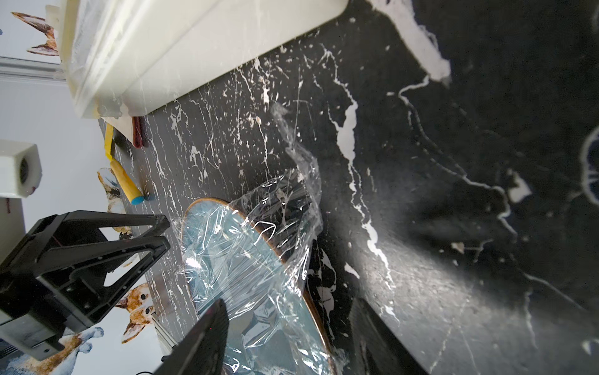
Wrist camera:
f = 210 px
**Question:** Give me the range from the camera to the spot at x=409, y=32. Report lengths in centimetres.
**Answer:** It's about 9 centimetres away.

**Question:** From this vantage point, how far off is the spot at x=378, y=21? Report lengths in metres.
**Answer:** I'd say 0.10 metres.

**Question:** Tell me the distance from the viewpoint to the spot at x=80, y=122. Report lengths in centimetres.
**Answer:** I'd say 60 centimetres.

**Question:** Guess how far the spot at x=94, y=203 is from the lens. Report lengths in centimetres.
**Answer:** The camera is 62 centimetres from the spot at x=94, y=203.

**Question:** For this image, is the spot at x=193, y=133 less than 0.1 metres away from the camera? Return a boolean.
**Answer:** False

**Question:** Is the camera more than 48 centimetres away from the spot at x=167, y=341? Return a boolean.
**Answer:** True

